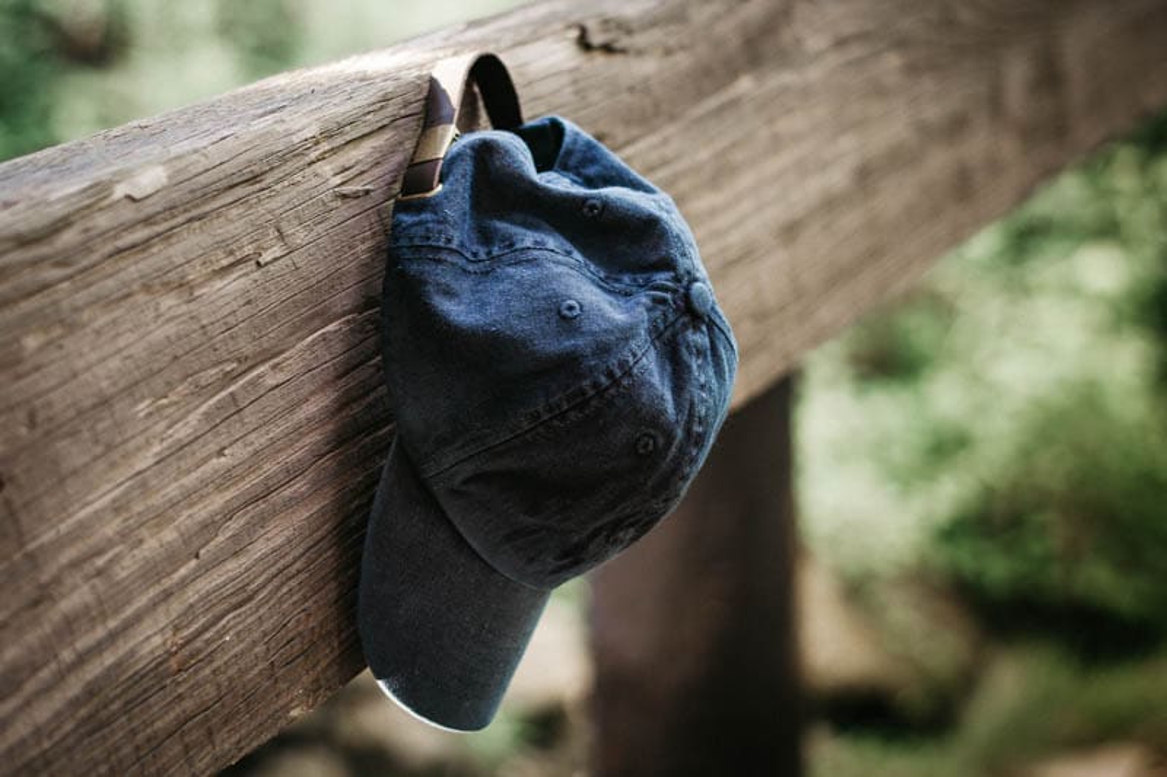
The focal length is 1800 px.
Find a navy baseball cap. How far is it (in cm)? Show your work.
Location: (528, 401)
Edges: (441, 722), (592, 139)
Span in pixels = √((592 - 441)² + (722 - 139)²) = 602 px
True span ≈ 23.5 cm
Distance = focal length × true span / span in pixels = 1800 × 23.5 / 602 = 70.3 cm
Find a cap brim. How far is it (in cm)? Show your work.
Location: (436, 608)
Edges: (390, 451), (480, 728)
Span in pixels = √((480 - 390)² + (728 - 451)²) = 291 px
True span ≈ 11.8 cm
Distance = focal length × true span / span in pixels = 1800 × 11.8 / 291 = 73.0 cm
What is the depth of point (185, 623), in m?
0.644
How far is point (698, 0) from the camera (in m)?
0.930
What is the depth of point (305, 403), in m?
0.684
